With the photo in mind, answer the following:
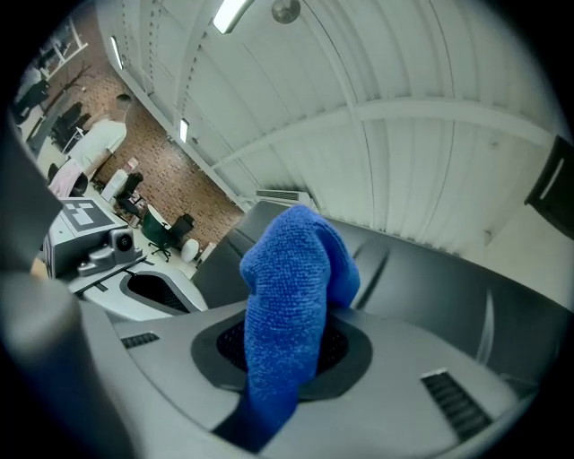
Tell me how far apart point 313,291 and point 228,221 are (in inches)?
182.18

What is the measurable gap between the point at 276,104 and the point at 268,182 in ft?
5.71

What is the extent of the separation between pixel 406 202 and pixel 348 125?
3.288 feet

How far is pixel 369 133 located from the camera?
2.993 ft

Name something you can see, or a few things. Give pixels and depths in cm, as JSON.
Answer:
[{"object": "cloth", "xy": [291, 305], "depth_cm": 5.6}]

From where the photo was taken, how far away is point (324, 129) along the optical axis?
1.16m

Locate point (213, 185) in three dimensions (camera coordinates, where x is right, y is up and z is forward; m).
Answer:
(-2.209, 1.306, 3.686)

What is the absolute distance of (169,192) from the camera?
3.00m

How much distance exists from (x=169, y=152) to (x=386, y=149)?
15.177 ft

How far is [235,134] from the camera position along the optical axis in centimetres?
201.0

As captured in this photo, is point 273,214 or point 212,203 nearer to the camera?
point 273,214

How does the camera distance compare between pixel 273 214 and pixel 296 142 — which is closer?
pixel 273 214

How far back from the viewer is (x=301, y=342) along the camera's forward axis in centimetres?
5.4

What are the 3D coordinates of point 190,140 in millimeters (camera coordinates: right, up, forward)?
(-2489, 2292, 2714)

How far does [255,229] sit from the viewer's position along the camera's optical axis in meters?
0.26

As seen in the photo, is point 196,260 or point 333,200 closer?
point 333,200

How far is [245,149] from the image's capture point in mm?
2107

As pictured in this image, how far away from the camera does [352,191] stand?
5.352 feet
